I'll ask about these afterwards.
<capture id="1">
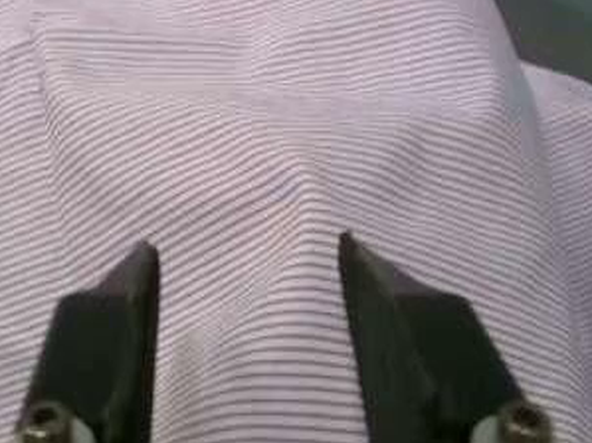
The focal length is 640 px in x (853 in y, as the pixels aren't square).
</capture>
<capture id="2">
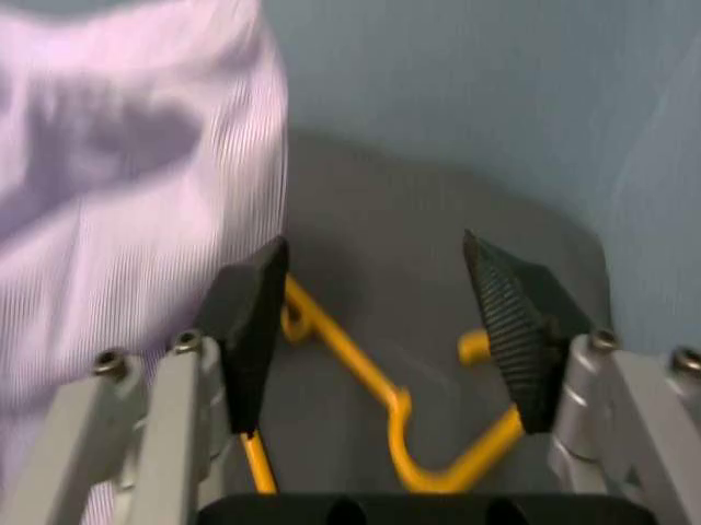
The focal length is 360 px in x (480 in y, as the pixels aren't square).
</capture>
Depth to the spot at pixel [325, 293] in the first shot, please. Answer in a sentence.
The picture puts the spot at pixel [325, 293] in the first shot at a depth of 0.155 meters.

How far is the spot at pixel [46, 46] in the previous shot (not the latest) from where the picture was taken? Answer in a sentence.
Measured from the camera, the spot at pixel [46, 46] in the previous shot (not the latest) is 0.187 meters away.

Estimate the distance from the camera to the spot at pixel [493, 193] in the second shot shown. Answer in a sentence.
The camera's distance to the spot at pixel [493, 193] in the second shot shown comes out to 0.414 meters.

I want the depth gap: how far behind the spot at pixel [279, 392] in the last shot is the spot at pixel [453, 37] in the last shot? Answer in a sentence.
Relative to the camera, the spot at pixel [453, 37] in the last shot is deeper than the spot at pixel [279, 392] in the last shot by 0.071 meters.

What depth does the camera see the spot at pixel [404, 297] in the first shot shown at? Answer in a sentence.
The camera is separated from the spot at pixel [404, 297] in the first shot shown by 0.120 meters.

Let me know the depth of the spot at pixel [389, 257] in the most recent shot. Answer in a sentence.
The camera depth at the spot at pixel [389, 257] in the most recent shot is 0.345 meters.

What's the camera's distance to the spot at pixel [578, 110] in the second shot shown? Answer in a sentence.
The camera's distance to the spot at pixel [578, 110] in the second shot shown comes out to 0.349 meters.

